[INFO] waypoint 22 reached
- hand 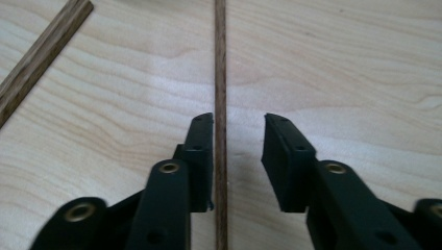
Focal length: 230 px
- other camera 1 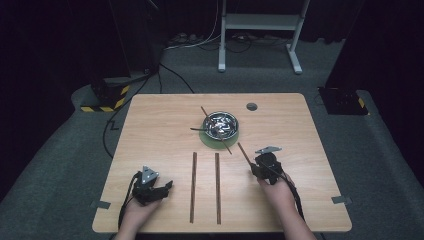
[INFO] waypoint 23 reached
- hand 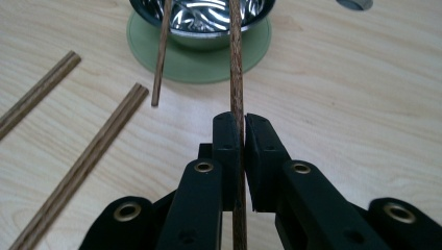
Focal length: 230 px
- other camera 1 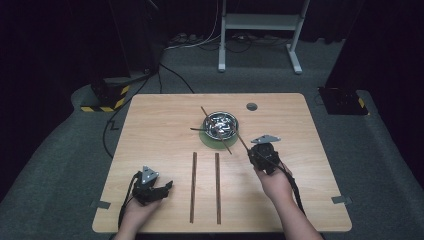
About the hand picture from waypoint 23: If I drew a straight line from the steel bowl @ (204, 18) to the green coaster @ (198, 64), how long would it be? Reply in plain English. It comes to 62 millimetres.
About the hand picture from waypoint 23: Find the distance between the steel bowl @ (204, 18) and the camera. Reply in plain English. Estimated at 249 millimetres.
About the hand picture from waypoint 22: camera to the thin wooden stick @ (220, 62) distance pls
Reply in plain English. The depth is 146 millimetres.
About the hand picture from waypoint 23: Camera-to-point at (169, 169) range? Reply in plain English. Roughly 183 millimetres.
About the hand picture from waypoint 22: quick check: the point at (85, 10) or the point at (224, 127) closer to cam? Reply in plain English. The point at (224, 127) is nearer the lens.
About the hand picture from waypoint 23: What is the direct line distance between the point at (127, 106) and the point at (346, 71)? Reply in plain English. roughly 221 millimetres
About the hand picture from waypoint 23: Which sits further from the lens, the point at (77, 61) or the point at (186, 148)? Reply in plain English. The point at (77, 61), it's more distant.
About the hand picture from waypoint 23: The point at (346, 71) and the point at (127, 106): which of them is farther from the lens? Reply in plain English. The point at (346, 71) is the farther one.
